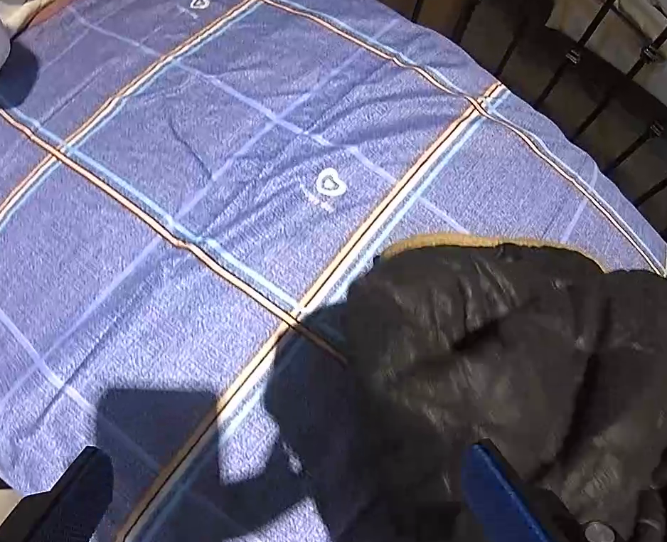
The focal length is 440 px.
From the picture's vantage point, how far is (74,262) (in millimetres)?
328

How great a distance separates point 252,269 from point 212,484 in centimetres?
17.1

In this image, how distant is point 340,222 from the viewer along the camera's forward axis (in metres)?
0.373

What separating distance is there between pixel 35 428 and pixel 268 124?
34.1 cm

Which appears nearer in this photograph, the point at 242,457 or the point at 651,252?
the point at 242,457

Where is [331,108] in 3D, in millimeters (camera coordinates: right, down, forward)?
(0, -164, 419)

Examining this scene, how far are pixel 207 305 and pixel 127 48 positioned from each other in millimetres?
339

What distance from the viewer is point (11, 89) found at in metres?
0.388

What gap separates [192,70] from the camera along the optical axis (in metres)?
0.420

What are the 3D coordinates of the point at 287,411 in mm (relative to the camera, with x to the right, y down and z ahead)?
(-33, 105, 313)

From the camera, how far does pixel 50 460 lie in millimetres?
258

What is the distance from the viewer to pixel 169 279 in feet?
1.102

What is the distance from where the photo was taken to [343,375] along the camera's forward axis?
32.9cm

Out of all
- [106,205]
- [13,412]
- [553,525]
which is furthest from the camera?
[106,205]

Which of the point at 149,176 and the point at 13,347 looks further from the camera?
the point at 149,176

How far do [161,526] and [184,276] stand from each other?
0.651 feet

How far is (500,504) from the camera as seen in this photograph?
0.084 meters
